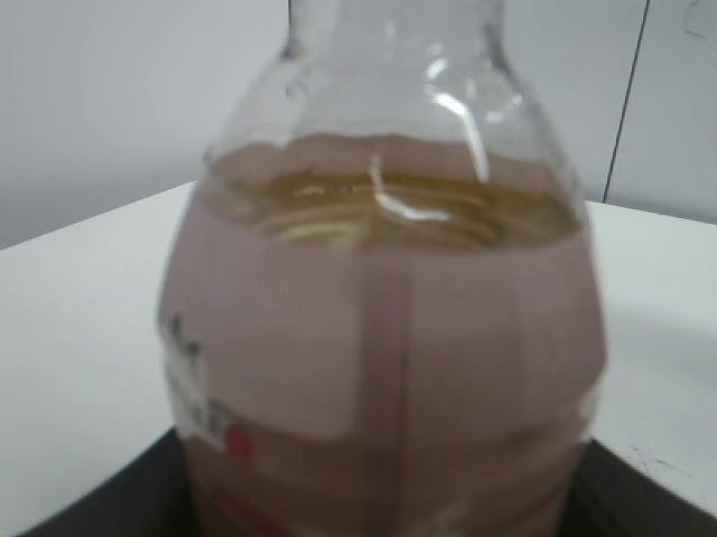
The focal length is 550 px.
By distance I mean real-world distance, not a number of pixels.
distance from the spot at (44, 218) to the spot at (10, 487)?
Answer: 34.7cm
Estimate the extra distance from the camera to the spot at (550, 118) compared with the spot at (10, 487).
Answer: 31.7cm
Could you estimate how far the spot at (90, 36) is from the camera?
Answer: 48.9cm
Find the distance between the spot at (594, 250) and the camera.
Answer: 42.9cm
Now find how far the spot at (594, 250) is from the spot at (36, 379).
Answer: 38.2cm
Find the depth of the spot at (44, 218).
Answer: 50.9cm
